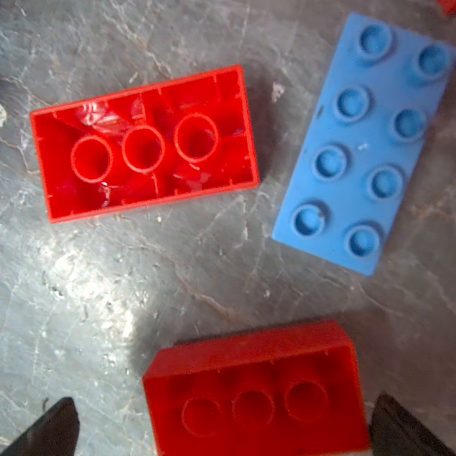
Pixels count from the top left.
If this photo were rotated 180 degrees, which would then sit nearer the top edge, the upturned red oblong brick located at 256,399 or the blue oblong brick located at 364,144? The upturned red oblong brick
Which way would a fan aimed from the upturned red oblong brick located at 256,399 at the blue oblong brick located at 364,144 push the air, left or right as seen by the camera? Right
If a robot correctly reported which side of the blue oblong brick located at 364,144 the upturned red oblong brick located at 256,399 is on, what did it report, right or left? Left
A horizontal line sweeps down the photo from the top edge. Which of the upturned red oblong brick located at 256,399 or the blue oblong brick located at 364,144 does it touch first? The blue oblong brick
